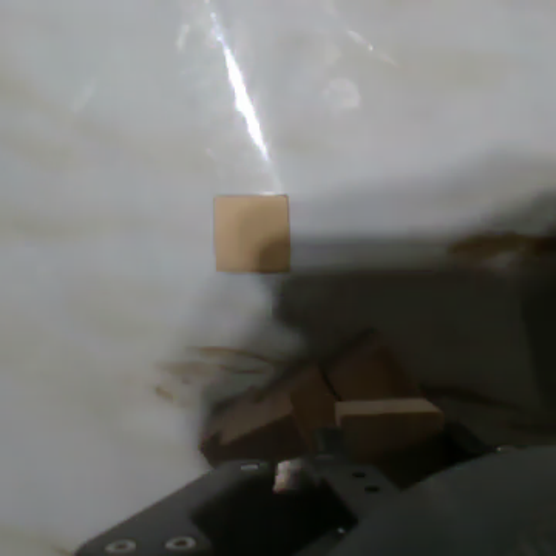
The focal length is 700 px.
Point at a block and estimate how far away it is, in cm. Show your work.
Position in the image: (250, 215)
Edges: (251, 196), (251, 272)
Size in pixels = 272 - 196 = 76 px
Physical size: about 3.0 cm
Distance = focal length * physical size / size in pixels = 700 * 3.0 / 76 = 27.6 cm
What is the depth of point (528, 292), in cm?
31.1
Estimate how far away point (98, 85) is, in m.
0.30
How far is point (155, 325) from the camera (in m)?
0.31
